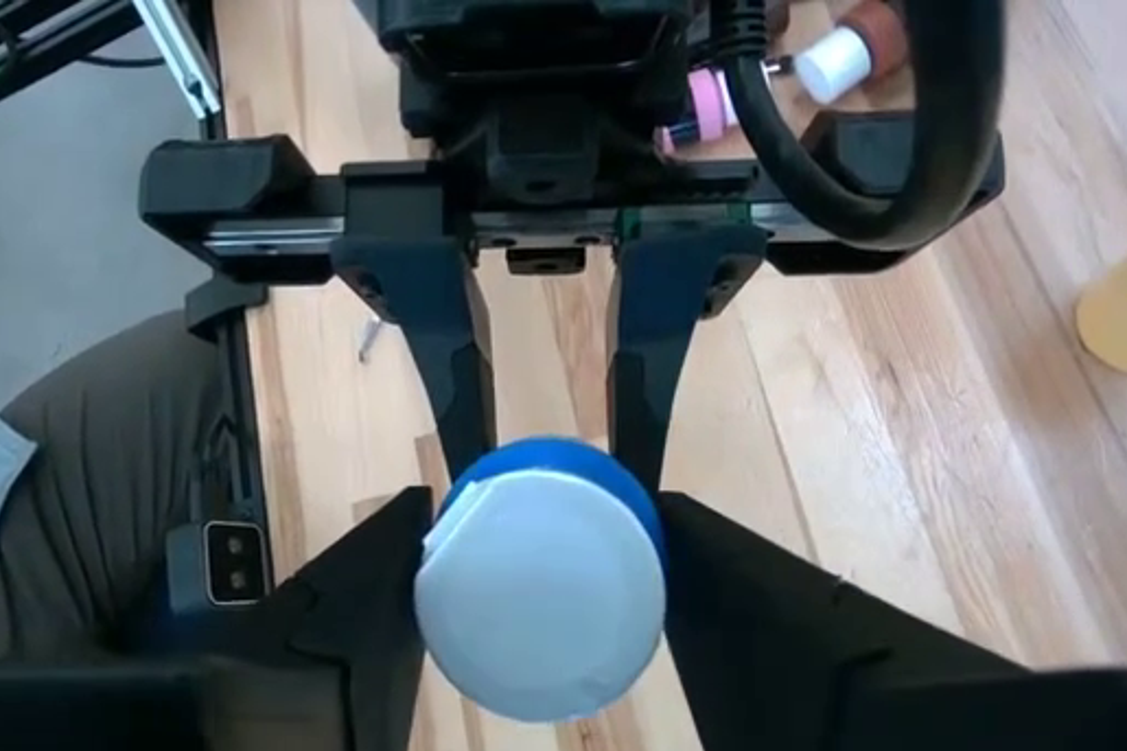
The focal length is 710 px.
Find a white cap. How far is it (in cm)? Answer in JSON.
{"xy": [834, 62], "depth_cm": 32.9}
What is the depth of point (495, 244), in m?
0.173
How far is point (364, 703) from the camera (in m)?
0.069
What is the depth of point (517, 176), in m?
0.150
